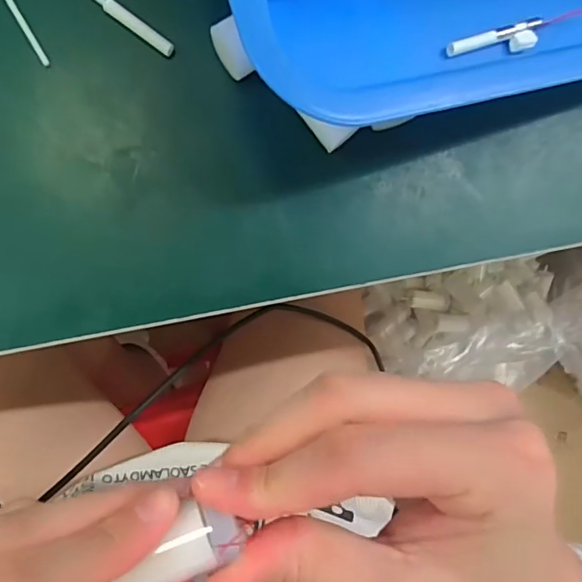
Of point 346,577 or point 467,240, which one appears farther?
point 467,240

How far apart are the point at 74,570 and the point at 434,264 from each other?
18.9cm

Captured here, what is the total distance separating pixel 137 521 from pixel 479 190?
0.199m

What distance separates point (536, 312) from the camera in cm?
62.9

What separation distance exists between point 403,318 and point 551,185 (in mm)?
373

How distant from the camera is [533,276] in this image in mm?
640

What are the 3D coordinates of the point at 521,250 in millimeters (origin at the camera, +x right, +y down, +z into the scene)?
(105, -17, 241)

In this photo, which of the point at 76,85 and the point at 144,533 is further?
the point at 76,85

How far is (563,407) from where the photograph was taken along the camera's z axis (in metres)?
1.057

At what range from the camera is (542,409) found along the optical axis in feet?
3.390

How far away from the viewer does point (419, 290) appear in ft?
2.021

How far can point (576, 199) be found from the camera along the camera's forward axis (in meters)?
0.247

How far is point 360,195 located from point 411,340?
1.339 ft

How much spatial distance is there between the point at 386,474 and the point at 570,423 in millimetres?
1123

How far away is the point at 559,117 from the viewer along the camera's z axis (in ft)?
0.809

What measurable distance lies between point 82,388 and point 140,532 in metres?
0.349

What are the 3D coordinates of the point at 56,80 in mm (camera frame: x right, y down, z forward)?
(-98, -86, 217)

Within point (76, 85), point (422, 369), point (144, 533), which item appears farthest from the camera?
point (422, 369)

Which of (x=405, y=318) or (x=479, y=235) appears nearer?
(x=479, y=235)

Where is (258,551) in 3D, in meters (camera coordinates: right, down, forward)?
(-0.009, 0.069, 0.127)

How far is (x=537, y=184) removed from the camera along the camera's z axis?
0.798ft

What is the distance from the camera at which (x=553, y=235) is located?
9.57 inches

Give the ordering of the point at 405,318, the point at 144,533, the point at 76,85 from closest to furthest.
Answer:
1. the point at 144,533
2. the point at 76,85
3. the point at 405,318
